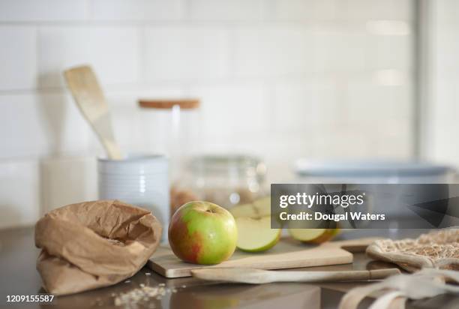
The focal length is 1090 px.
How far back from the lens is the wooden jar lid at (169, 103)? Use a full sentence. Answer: The wooden jar lid at (169, 103) is at a depth of 154.5 centimeters.
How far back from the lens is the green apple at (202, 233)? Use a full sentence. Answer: The green apple at (202, 233) is at a depth of 132.4 centimeters.
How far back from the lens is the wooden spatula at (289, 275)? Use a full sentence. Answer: The wooden spatula at (289, 275) is at a depth of 129.8 centimeters.
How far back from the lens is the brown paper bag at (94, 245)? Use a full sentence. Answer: The brown paper bag at (94, 245) is at a depth of 125.5 centimeters.
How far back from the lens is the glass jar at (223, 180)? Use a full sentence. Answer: The glass jar at (223, 180) is at a depth of 168.6 centimeters.
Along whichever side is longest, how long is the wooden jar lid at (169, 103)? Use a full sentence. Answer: The maximum extent of the wooden jar lid at (169, 103) is roughly 8.6 centimeters.
